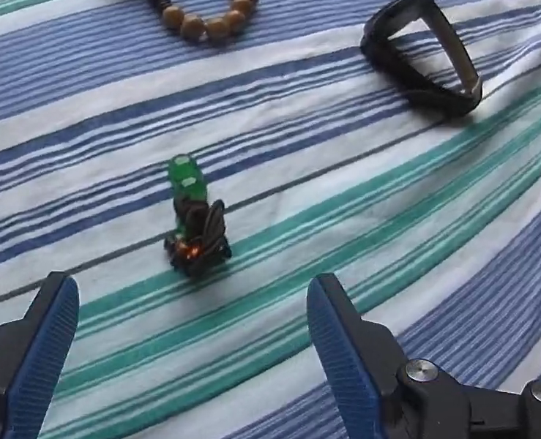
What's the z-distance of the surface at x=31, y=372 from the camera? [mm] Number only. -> 77
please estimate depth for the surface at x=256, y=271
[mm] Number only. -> 173
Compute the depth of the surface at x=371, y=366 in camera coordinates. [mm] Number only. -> 87
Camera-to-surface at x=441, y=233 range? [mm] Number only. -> 204
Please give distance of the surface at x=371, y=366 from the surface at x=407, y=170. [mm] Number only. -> 143
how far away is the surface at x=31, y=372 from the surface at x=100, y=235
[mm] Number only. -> 90
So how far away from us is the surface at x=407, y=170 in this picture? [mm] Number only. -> 212
